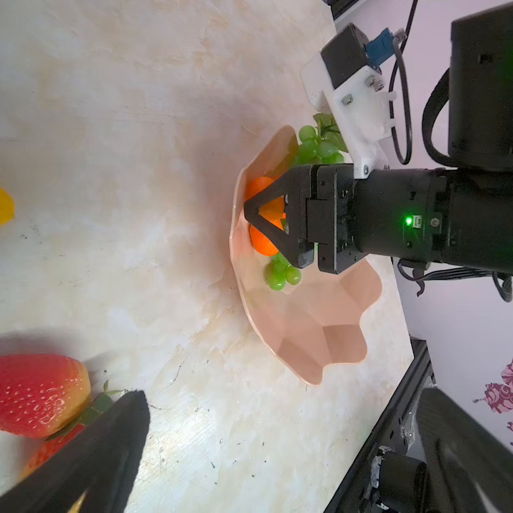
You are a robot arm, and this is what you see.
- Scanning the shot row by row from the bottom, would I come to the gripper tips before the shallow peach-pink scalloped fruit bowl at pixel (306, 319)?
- Yes.
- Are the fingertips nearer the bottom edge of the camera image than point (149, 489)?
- No.
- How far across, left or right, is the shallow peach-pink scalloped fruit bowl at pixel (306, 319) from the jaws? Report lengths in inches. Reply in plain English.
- To line the gripper up with the shallow peach-pink scalloped fruit bowl at pixel (306, 319), it needs to move 1.3 in to the right.
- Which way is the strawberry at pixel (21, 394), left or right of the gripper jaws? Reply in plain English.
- To line up with the strawberry at pixel (21, 394), the gripper must shift left.
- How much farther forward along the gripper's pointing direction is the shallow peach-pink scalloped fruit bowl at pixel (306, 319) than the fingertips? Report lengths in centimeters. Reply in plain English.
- To be level with the shallow peach-pink scalloped fruit bowl at pixel (306, 319), the gripper must still advance 20.5 cm.
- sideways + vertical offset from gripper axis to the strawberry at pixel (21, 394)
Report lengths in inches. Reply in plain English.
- The sideways and vertical offset from the gripper's axis to the strawberry at pixel (21, 394) is 5.3 in to the left and 1.8 in down.
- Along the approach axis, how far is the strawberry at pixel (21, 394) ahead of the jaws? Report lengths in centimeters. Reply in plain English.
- The approach depth from the fingertips to the strawberry at pixel (21, 394) is about 3.9 cm.
